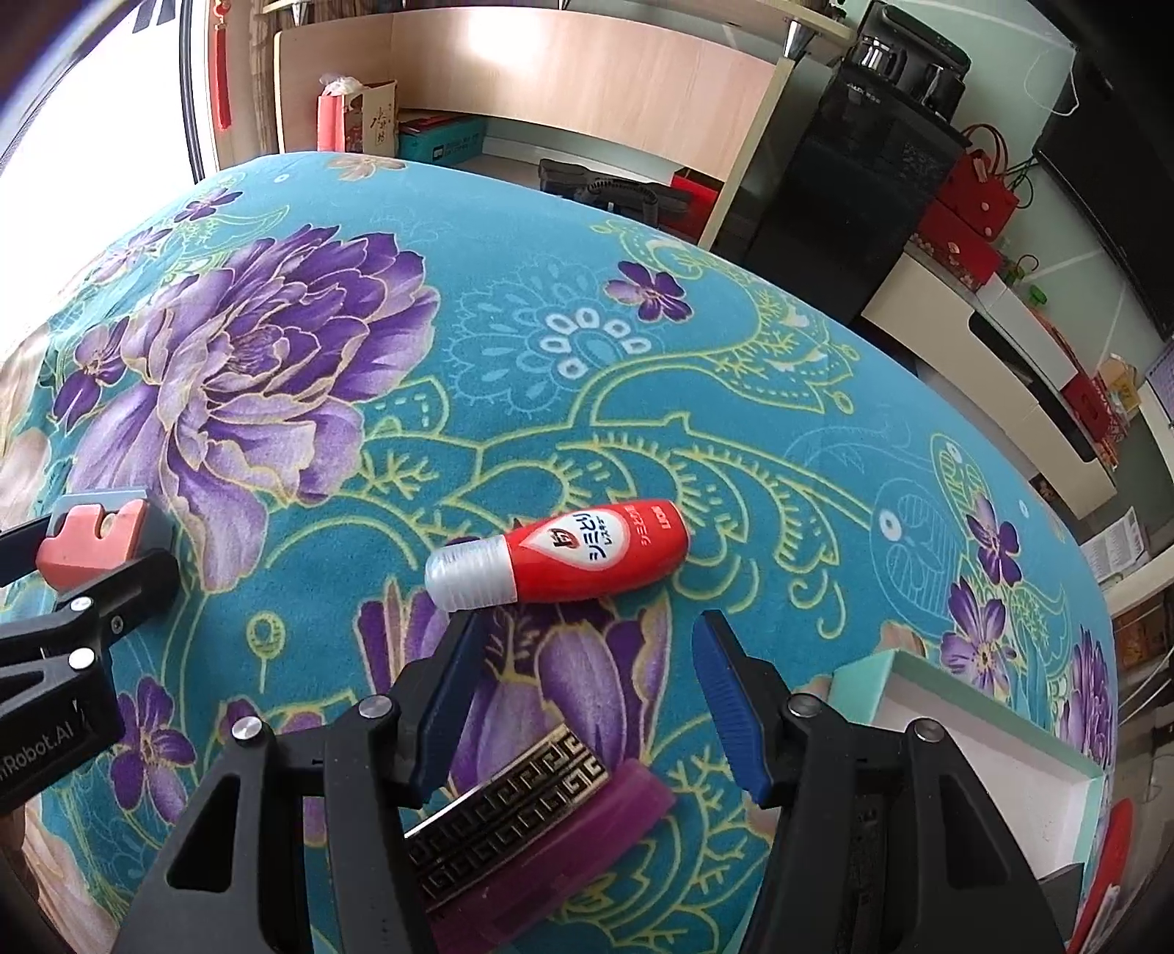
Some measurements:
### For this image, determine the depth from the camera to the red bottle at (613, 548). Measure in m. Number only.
0.119

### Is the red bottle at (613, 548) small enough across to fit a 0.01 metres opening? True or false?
False

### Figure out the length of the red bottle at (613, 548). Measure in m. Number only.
0.075

